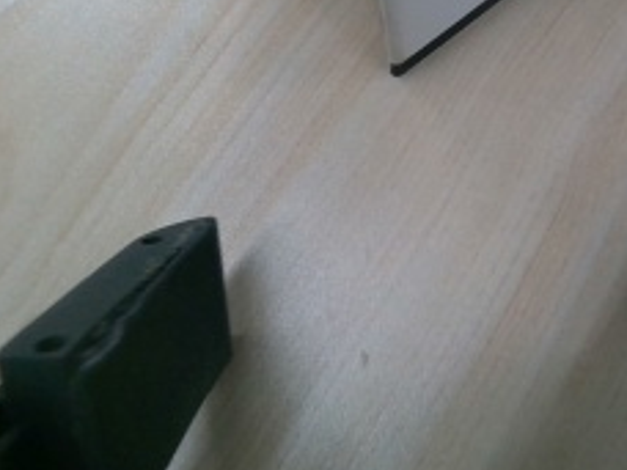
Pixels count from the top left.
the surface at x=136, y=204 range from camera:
11.7 centimeters.
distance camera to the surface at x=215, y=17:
12.9 centimeters.
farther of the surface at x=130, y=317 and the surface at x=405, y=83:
The surface at x=405, y=83.
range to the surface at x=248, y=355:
10.5 centimeters.
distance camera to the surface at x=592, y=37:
11.3 centimeters.
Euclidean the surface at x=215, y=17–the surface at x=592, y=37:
7.9 centimeters.
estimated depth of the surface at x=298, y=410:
10.0 centimeters.
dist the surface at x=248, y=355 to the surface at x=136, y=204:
3.6 centimeters.
